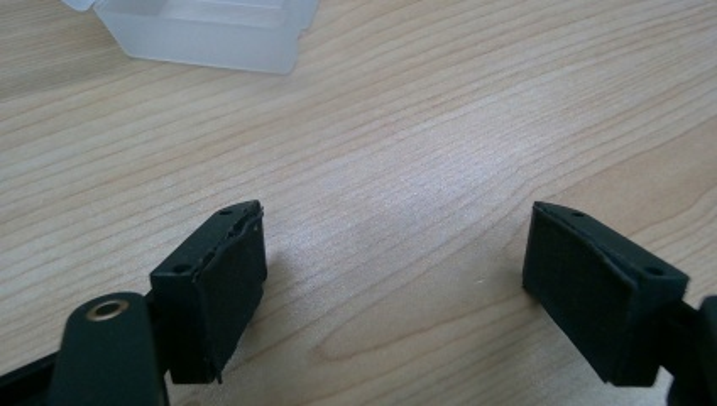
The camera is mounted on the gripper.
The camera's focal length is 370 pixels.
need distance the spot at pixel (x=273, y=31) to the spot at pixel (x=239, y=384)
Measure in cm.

Roughly 11.3 centimetres in a straight line.

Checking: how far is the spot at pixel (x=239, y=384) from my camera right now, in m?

About 0.091 metres.

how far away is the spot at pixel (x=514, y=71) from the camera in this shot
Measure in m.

0.144 metres, roughly.

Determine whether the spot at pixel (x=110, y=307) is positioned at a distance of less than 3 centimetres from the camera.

No.

